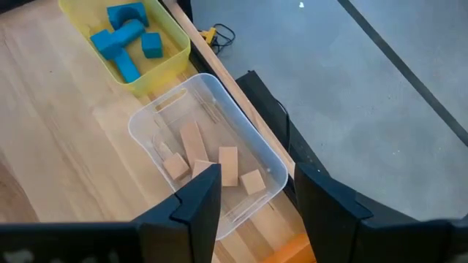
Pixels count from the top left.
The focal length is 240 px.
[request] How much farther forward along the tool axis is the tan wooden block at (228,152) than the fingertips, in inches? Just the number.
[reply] 9.7
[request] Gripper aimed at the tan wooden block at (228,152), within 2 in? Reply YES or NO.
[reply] NO.
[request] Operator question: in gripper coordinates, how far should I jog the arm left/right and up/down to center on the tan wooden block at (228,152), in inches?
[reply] 1.0 left; 4.2 down
